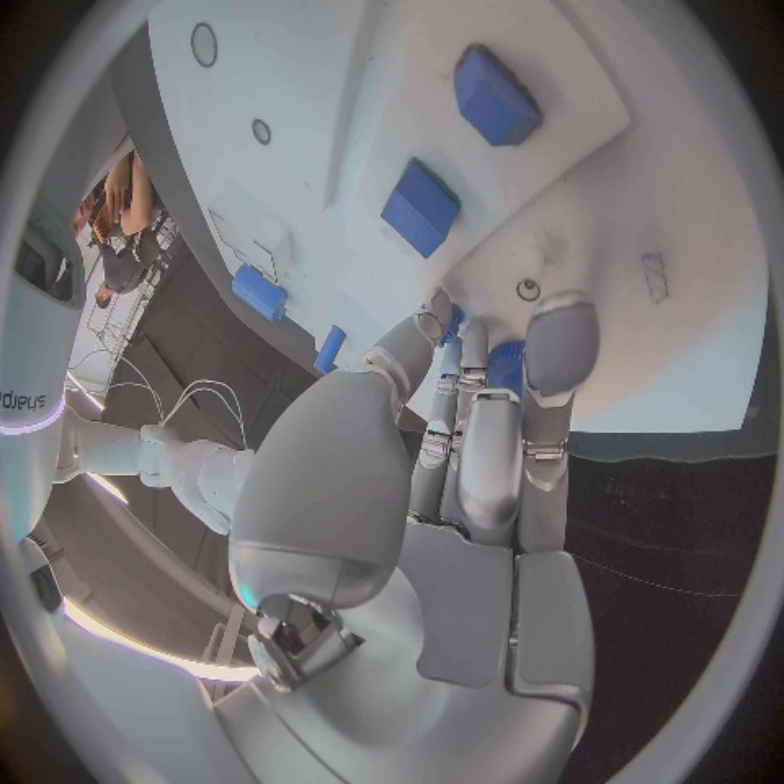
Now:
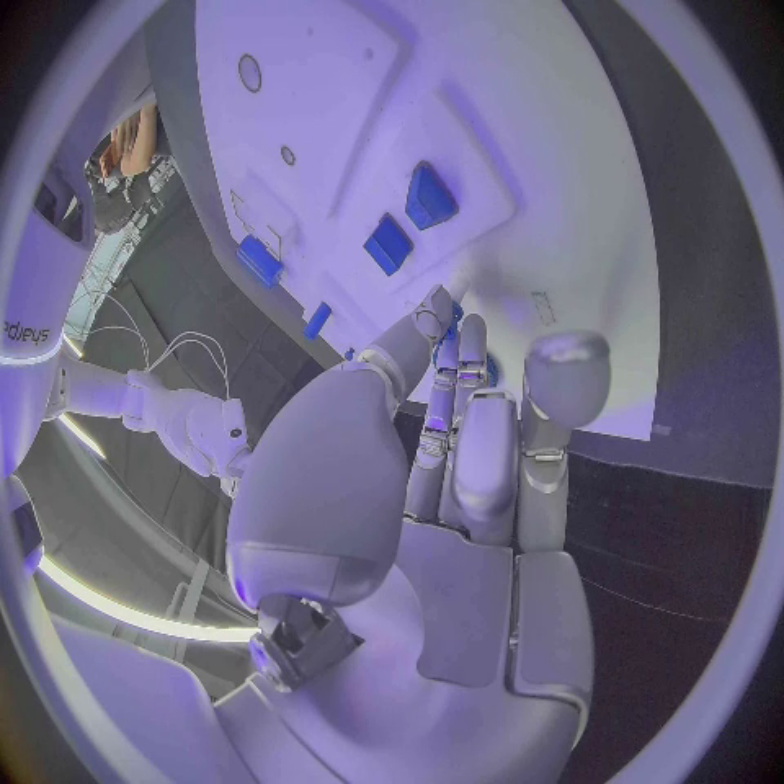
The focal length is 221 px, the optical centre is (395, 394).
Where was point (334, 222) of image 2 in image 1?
[334, 212]
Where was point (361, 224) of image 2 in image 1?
[373, 197]
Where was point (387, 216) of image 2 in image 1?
[415, 162]
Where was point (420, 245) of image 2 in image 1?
[472, 200]
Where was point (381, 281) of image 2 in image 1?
[411, 275]
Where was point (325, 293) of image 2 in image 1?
[337, 315]
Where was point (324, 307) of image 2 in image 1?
[336, 332]
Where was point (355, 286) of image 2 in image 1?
[372, 297]
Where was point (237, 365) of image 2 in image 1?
[259, 406]
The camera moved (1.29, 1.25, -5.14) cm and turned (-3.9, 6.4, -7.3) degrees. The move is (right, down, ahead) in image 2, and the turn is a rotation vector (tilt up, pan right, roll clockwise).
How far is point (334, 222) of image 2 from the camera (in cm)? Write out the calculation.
Match in image 1: (334, 212)
Lens distortion: too large to triangulate
Depth by eye ≈ 14.7 cm
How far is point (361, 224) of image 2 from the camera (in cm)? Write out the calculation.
Match in image 1: (373, 197)
Lens distortion: too large to triangulate
Depth by eye ≈ 12.9 cm
